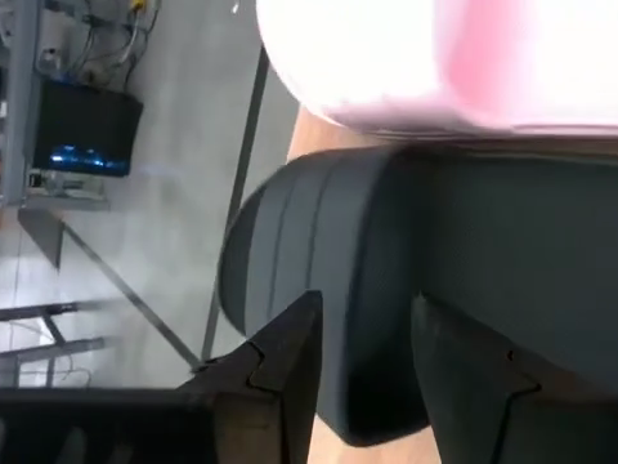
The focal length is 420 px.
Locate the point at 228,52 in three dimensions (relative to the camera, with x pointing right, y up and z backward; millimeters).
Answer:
(-361, 811, -1907)

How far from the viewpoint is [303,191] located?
0.143 metres

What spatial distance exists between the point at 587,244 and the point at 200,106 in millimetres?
2139

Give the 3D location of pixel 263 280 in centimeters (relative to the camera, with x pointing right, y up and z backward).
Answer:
(-1.6, -1.8, -15.3)

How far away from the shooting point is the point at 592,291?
107 millimetres

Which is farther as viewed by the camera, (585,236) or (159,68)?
(159,68)

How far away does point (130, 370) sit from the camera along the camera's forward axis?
8.424 feet

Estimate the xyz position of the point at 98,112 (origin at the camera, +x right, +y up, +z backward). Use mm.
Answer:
(-1187, 674, -2420)

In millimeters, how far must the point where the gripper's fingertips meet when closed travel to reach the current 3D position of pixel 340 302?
16

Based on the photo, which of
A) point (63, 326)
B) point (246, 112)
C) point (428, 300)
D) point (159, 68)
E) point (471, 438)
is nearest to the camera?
point (471, 438)

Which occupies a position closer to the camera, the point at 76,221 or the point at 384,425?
the point at 384,425

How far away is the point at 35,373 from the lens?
109.94 inches

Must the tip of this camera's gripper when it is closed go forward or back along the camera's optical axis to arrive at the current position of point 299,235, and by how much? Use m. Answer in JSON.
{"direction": "forward", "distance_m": 0.032}

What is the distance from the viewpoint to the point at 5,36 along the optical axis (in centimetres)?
254.1

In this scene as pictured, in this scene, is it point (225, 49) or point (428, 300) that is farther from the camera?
point (225, 49)

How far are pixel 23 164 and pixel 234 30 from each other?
1444mm

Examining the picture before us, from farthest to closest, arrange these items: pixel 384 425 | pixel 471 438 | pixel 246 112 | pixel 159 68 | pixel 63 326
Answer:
1. pixel 63 326
2. pixel 159 68
3. pixel 246 112
4. pixel 384 425
5. pixel 471 438

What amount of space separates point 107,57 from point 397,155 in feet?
10.262

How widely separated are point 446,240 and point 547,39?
2.43 inches

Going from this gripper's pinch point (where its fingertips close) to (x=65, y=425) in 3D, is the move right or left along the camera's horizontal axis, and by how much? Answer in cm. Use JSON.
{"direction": "left", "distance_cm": 3.6}

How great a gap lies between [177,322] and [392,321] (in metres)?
2.223

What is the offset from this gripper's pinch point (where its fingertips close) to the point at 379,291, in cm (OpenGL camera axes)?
(0.5, 0.2, -1.5)

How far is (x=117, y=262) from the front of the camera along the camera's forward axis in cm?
271.9

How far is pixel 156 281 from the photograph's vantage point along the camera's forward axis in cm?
235.4

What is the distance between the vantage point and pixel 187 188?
213.3 centimetres

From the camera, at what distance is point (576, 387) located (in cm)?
5.7
